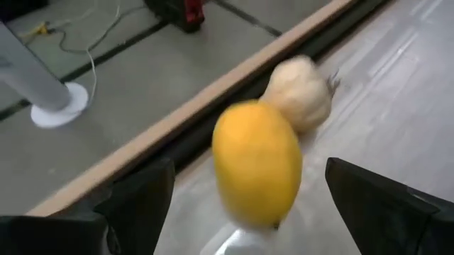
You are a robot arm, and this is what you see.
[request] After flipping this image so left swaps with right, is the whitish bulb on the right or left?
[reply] Left.
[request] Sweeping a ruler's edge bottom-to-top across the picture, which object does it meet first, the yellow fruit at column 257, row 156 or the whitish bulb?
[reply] The yellow fruit.
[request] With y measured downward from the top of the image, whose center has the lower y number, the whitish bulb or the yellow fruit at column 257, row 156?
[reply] The whitish bulb.
